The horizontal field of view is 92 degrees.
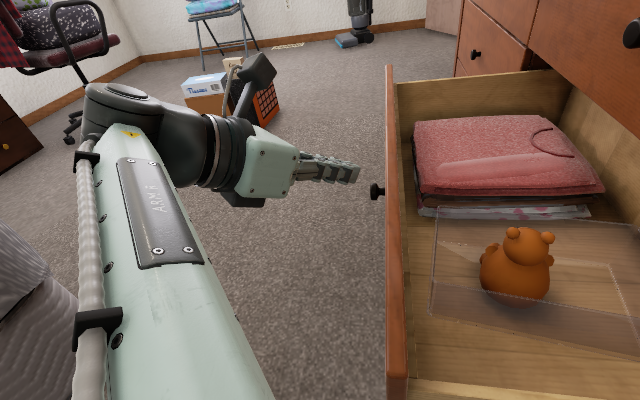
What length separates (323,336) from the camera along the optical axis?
2.510ft

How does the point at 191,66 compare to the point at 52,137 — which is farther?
the point at 191,66

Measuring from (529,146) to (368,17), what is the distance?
98.88 inches

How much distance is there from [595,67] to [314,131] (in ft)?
4.113

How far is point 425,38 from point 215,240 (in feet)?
7.967

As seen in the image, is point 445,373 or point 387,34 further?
point 387,34

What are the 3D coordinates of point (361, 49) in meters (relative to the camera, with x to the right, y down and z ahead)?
(0.349, -1.264, 2.593)

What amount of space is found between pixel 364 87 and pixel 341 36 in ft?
3.590

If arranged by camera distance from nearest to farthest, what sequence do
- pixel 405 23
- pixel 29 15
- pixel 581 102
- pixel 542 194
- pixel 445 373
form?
pixel 445 373, pixel 542 194, pixel 581 102, pixel 29 15, pixel 405 23

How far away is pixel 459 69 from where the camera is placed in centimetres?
122.6

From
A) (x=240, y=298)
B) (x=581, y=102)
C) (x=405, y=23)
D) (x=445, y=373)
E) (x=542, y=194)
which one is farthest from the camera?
(x=405, y=23)

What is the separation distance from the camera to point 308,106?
1.855 metres

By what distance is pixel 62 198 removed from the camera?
1466 millimetres

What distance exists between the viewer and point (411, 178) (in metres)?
0.687

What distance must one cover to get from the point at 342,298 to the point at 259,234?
1.281 feet

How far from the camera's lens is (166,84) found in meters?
2.672

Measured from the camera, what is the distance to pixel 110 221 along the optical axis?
123 mm

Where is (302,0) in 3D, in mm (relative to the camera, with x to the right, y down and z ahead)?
(-161, -1835, 2841)

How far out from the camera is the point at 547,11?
552 mm

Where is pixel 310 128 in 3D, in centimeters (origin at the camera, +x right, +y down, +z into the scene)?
(-5.0, -37.8, 163.2)

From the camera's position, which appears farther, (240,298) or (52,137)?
(52,137)

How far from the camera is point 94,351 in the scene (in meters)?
0.078

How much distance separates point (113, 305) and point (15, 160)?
246.0cm
